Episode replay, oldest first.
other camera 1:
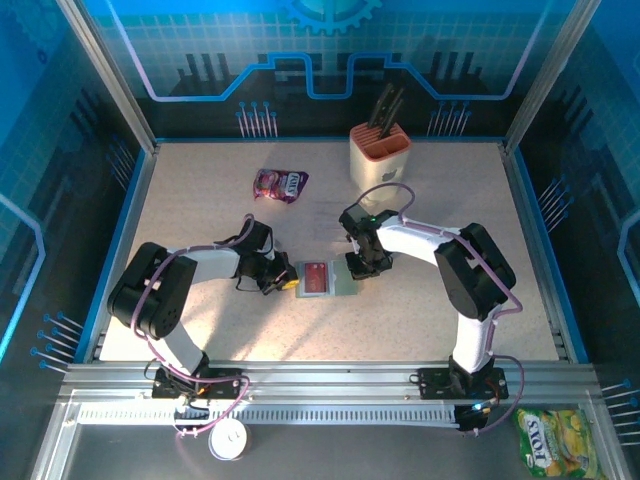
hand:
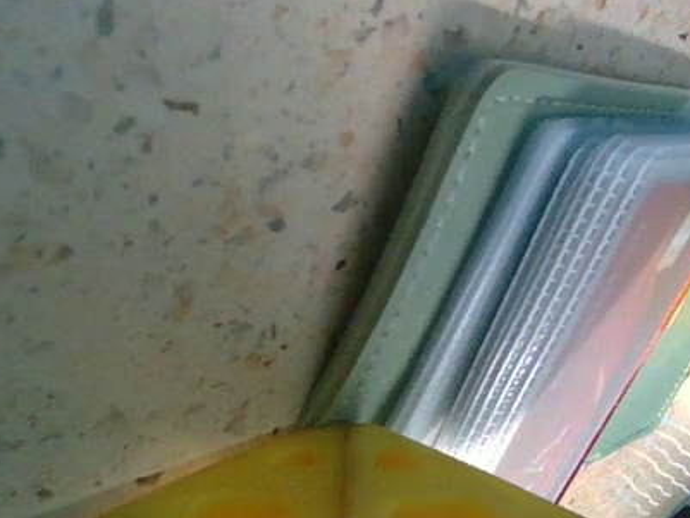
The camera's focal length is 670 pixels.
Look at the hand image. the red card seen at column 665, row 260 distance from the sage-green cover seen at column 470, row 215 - 44 mm
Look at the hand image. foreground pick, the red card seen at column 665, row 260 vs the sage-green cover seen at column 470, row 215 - the sage-green cover
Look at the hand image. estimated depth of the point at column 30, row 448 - 61 mm
